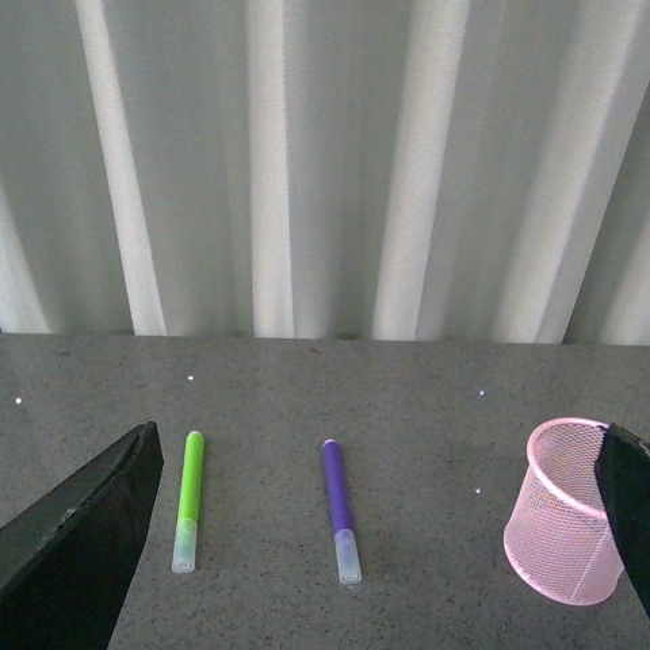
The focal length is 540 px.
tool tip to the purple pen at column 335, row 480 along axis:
10.0 in
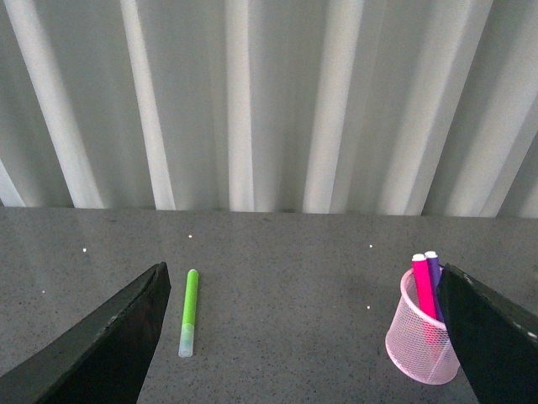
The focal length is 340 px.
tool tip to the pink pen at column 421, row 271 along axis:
7.4 in
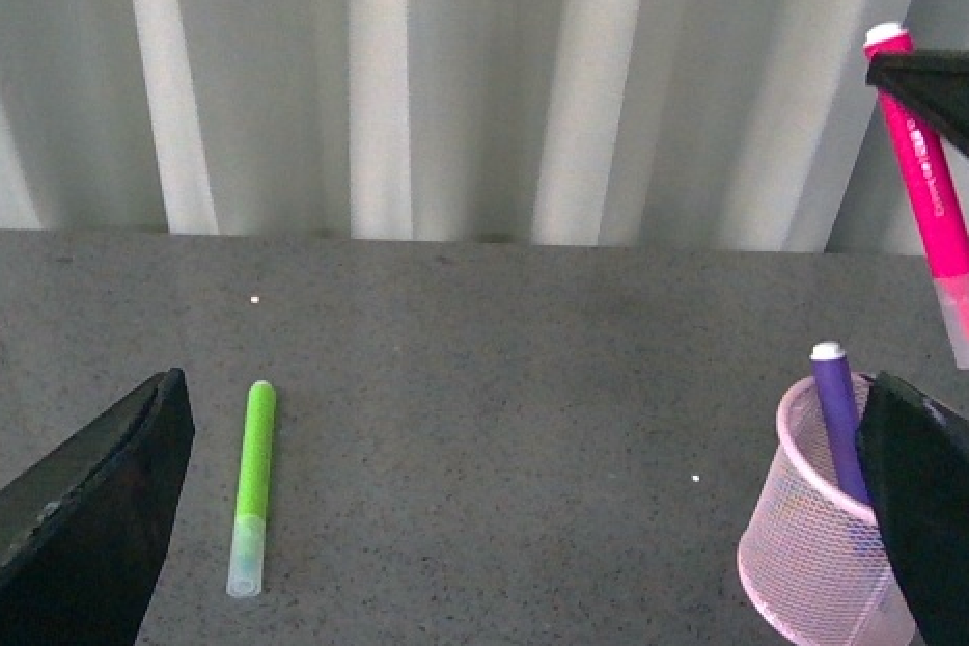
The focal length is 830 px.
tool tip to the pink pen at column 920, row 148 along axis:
6.9 in
